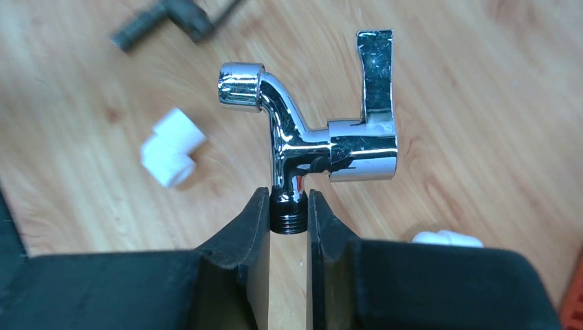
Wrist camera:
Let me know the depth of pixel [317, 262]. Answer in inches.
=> approx. 1.3 inches
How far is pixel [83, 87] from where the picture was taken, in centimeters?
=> approx. 29.1 centimeters
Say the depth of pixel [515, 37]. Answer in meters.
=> approx. 0.323 meters
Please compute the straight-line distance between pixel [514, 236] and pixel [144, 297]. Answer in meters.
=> approx. 0.350 meters
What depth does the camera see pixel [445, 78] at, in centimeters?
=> approx. 31.1 centimeters
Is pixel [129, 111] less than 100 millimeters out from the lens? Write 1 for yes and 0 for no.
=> 0
